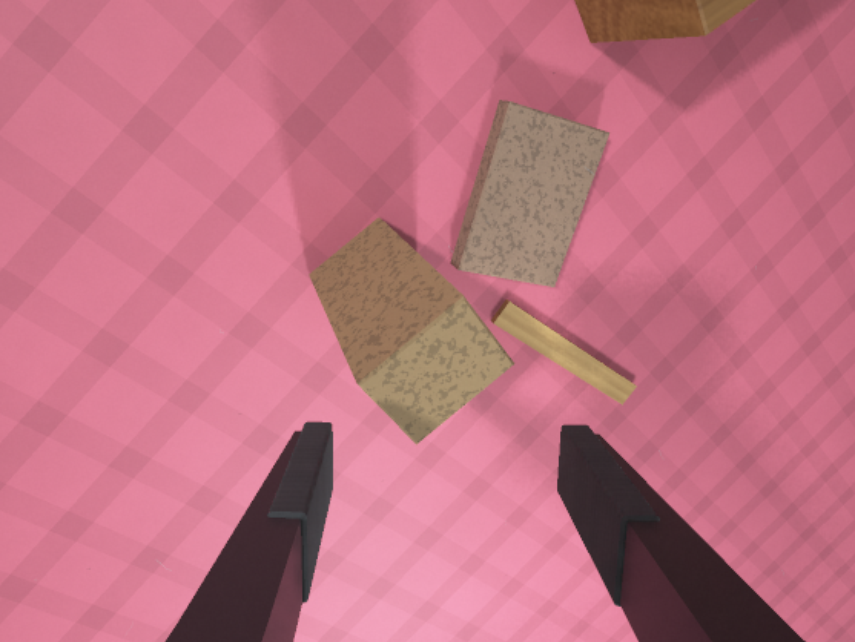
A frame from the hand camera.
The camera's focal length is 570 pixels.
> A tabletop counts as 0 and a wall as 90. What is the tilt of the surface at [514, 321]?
0 degrees
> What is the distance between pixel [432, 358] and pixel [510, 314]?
12 centimetres
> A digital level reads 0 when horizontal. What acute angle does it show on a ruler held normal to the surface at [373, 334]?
0 degrees
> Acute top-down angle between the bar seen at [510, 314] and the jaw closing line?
36 degrees
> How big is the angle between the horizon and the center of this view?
59 degrees
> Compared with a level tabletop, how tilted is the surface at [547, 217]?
0 degrees
